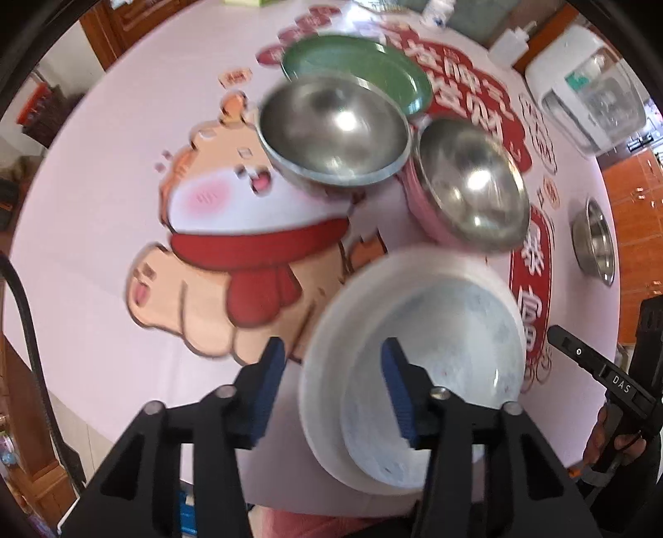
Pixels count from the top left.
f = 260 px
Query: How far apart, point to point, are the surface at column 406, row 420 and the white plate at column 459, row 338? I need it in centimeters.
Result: 16.4cm
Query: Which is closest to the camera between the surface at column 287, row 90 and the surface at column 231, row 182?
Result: The surface at column 287, row 90
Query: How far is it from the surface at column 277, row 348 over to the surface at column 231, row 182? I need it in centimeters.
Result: 15.4cm
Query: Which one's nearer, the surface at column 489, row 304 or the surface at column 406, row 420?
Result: The surface at column 406, row 420
